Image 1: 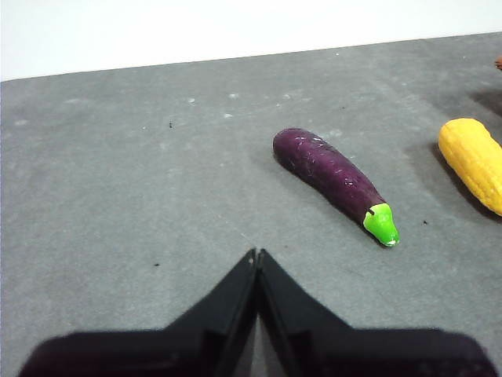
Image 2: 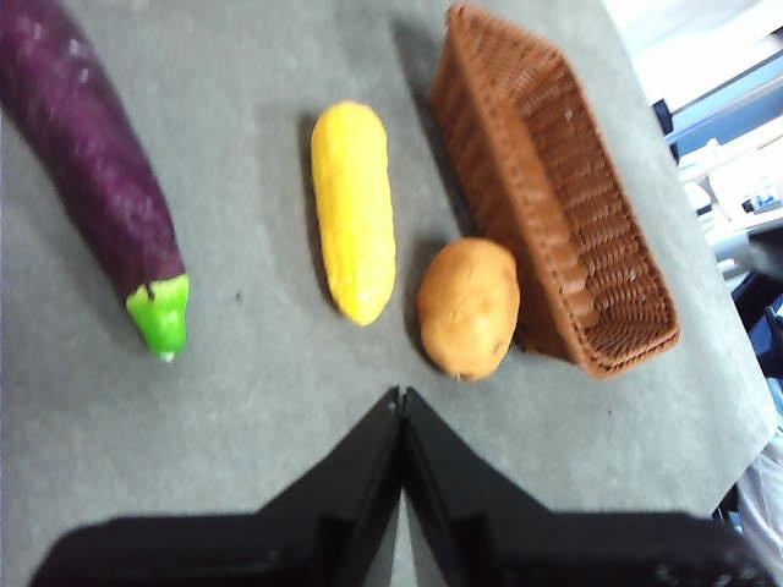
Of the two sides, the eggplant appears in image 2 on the left.
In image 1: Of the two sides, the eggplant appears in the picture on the right.
